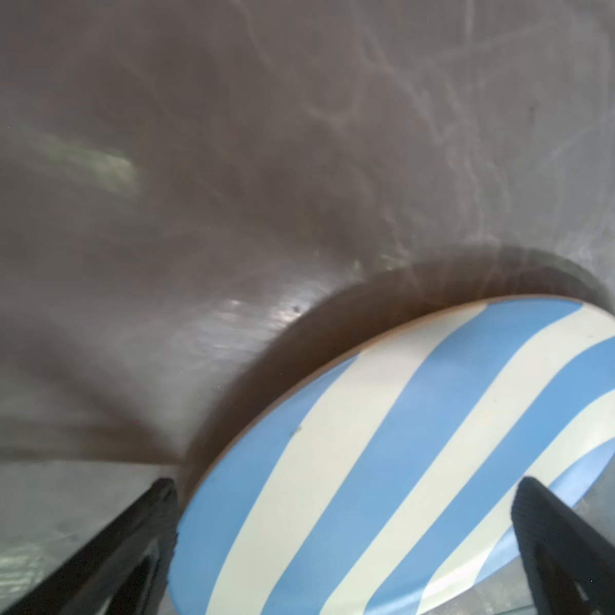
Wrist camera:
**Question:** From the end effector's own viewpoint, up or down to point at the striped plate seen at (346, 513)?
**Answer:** down

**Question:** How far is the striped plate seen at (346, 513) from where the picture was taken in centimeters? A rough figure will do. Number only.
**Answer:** 13

